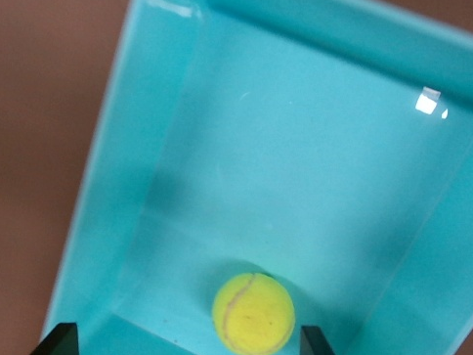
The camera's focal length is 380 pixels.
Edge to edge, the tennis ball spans 6.5 cm.
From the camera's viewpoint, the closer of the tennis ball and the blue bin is the blue bin.
